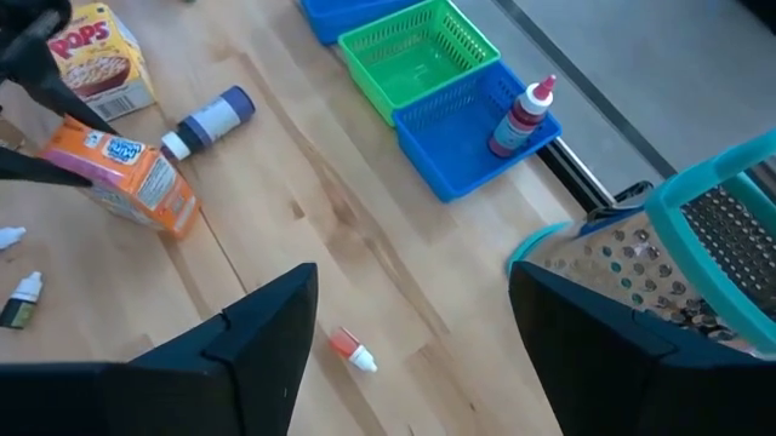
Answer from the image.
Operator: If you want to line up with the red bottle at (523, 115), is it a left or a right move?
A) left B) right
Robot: B
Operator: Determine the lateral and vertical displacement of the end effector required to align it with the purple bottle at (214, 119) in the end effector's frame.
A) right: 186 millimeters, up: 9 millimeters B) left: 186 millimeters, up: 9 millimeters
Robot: B
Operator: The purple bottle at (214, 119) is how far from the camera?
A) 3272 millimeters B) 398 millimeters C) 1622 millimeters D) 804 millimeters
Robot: B
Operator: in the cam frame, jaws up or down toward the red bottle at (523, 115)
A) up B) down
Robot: A
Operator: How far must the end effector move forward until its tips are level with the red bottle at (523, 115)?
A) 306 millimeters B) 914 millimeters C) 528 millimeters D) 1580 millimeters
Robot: A
